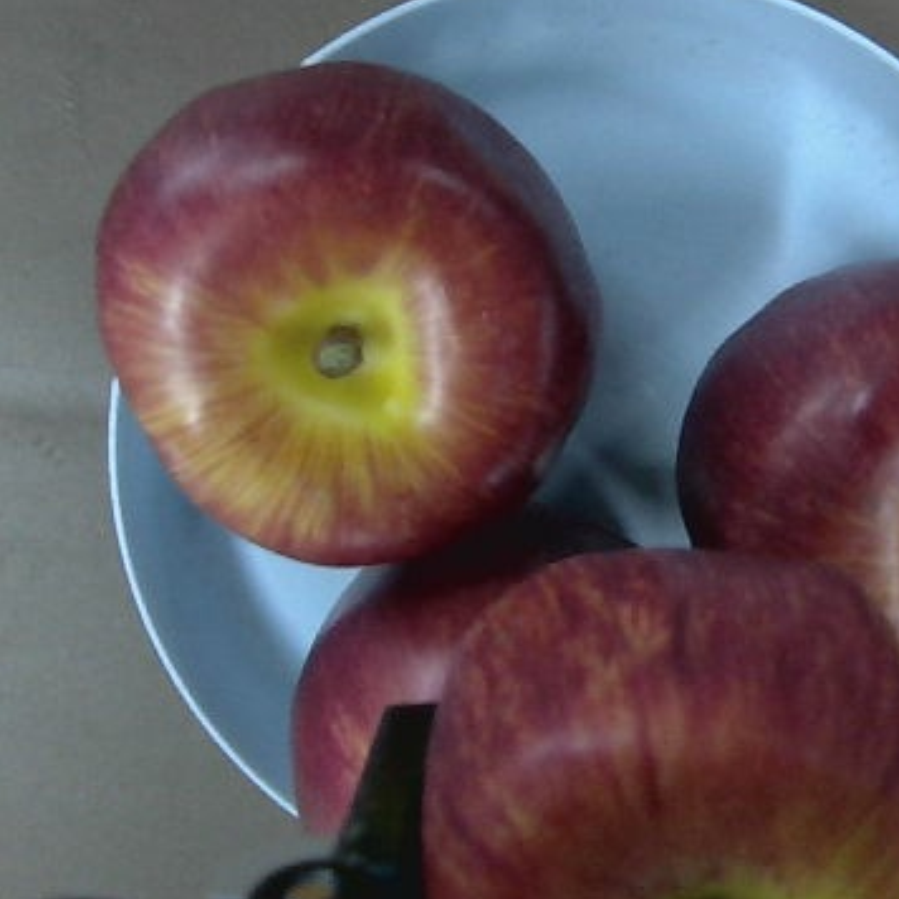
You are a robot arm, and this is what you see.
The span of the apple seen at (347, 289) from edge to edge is 7.0 cm.
